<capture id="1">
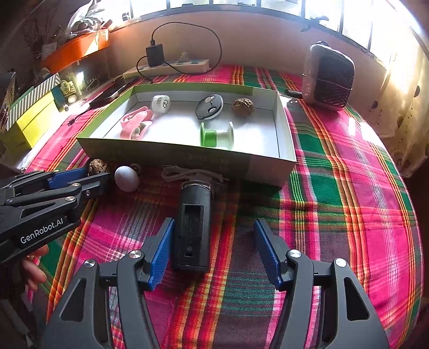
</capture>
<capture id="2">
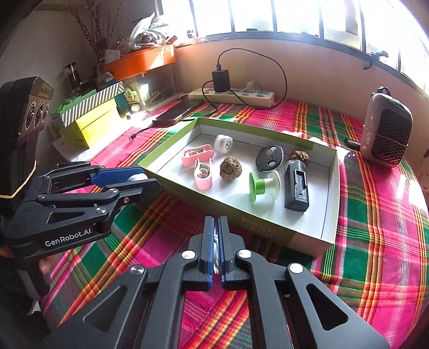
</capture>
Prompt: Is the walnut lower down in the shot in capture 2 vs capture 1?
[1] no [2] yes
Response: 2

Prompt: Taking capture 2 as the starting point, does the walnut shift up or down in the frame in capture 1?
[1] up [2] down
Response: 1

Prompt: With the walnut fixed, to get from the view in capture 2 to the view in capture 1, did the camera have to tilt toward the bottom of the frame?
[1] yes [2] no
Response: 1

